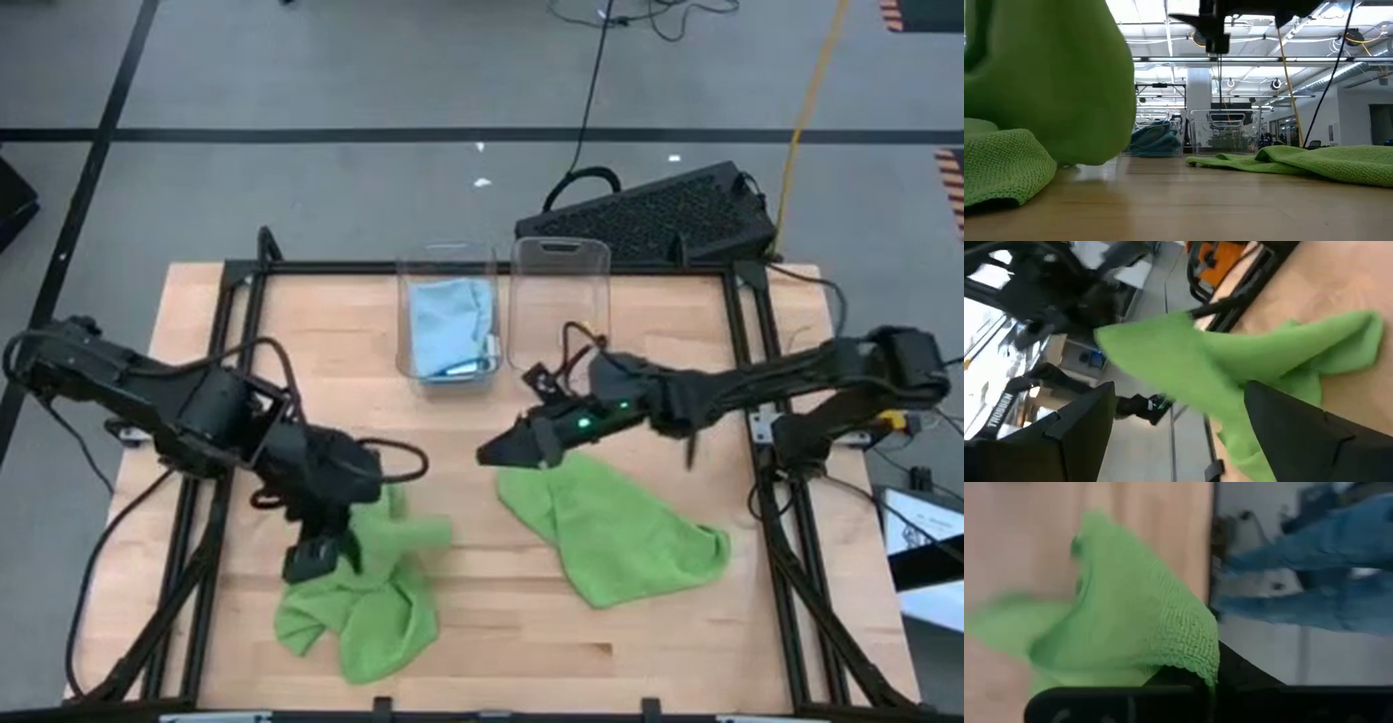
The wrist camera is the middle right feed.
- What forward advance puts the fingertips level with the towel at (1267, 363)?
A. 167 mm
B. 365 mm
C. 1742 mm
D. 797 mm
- A.
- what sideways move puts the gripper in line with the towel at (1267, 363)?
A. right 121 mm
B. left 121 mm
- A.
